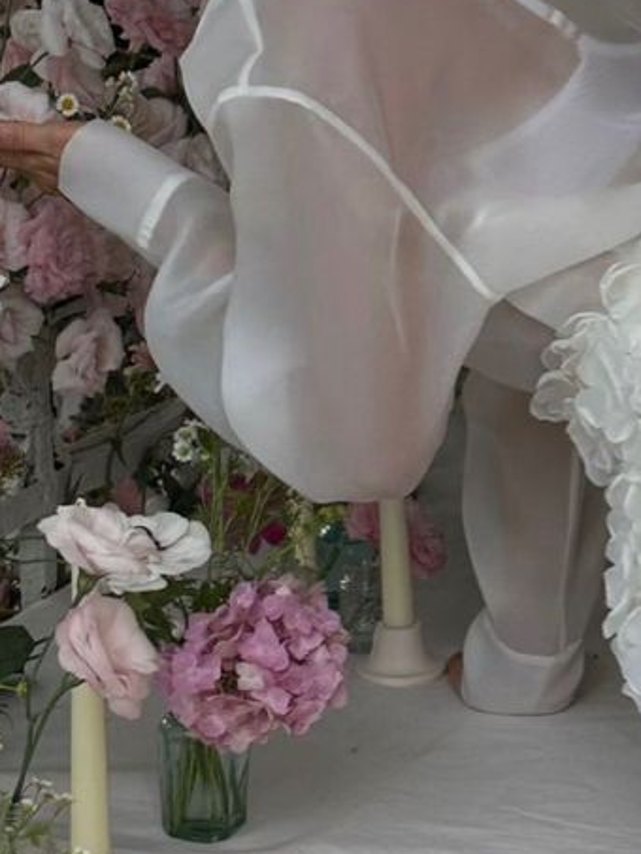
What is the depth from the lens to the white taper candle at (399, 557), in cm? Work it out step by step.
Opposite edges: (392, 500), (399, 629)
Real span parallel to the image plane ≈ 10.5 cm
Apparent span = √((399 − 392)² + (629 − 500)²) = 129 px
Focal length ≈ 2310 px
Depth = focal length × real span ÷ apparent span = 2310 × 10.5 ÷ 129 = 188.0 cm
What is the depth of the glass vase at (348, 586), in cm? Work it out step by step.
Opposite edges: (345, 533), (350, 652)
Real span parallel to the image plane ≈ 9.9 cm
Apparent span = √((350 − 345)² + (652 − 533)²) = 119 px
Depth = focal length × real span ÷ apparent span = 2310 × 9.9 ÷ 119 = 192.2 cm
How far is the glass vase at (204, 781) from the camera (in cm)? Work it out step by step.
Opposite edges: (172, 718), (173, 840)
Real span parallel to the image plane ≈ 8.2 cm
Apparent span = √((173 − 172)² + (840 − 718)²) = 122 px
Depth = focal length × real span ÷ apparent span = 2310 × 8.2 ÷ 122 = 155.3 cm
